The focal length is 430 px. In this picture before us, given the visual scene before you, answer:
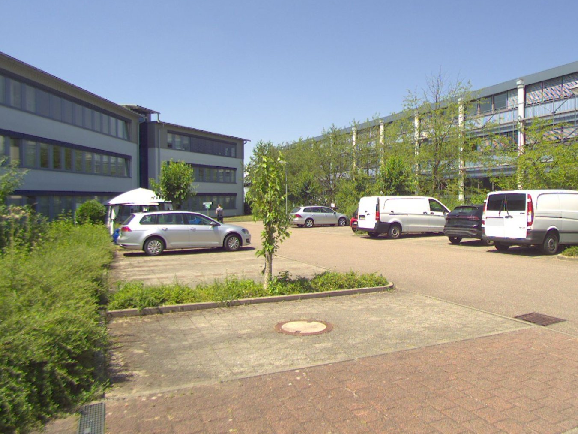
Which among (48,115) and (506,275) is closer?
(506,275)

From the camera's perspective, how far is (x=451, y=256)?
11930 millimetres

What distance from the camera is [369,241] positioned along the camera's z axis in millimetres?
17248

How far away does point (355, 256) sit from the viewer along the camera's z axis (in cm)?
1280

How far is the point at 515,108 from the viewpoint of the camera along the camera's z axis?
3030 centimetres

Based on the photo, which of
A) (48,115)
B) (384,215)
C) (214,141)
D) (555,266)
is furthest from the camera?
(214,141)

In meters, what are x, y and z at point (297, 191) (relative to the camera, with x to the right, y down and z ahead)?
(0.64, -1.80, 31.23)

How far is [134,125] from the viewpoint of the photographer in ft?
134

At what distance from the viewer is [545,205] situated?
458 inches

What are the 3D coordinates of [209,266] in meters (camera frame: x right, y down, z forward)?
(-2.06, 1.24, 11.59)

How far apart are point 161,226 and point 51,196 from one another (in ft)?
60.8

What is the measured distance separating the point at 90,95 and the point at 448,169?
90.9 feet

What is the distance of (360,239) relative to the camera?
17.9 metres

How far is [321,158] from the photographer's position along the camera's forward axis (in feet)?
129

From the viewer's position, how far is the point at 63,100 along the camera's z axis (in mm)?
30370

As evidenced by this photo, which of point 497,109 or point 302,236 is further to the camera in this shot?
point 497,109

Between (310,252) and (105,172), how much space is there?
27.9 meters

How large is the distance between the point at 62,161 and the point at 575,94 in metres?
34.7

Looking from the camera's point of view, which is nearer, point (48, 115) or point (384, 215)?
point (384, 215)

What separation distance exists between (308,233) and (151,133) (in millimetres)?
27419

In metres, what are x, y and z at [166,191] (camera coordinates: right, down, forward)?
(-4.75, -0.96, 17.23)

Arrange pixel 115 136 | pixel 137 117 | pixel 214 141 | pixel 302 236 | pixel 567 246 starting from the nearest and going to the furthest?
pixel 567 246 < pixel 302 236 < pixel 115 136 < pixel 137 117 < pixel 214 141

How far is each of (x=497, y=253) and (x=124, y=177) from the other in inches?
1344
